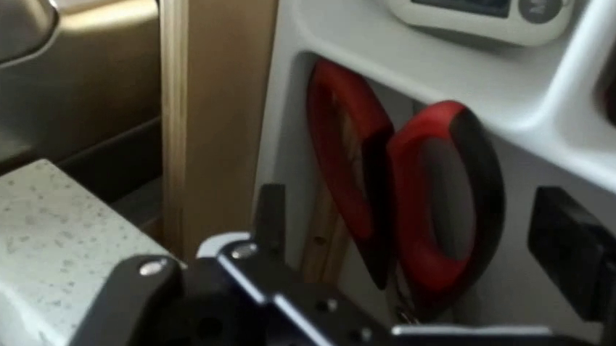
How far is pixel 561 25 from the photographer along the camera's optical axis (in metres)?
0.165

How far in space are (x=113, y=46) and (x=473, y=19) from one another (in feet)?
0.419

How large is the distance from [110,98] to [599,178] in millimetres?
169

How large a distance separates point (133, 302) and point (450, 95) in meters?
0.115

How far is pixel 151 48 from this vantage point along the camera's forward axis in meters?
0.208

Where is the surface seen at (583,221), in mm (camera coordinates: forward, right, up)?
(136, 70, -12)

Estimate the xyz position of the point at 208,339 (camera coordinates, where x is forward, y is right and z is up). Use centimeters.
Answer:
(11.8, -2.2, -3.6)

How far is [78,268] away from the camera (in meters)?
0.151

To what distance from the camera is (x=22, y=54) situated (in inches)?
6.44

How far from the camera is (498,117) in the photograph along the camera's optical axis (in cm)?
16.2

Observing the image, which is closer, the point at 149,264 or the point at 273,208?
the point at 149,264

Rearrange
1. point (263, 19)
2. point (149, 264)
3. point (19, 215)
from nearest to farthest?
1. point (149, 264)
2. point (19, 215)
3. point (263, 19)

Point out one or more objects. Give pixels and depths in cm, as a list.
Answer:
- open drawer (225, 69): 18.6 cm

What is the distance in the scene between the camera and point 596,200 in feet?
0.640

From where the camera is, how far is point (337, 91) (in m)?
0.198

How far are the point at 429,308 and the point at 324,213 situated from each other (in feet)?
0.249

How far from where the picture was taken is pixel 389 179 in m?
0.199

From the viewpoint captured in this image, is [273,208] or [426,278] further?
[426,278]
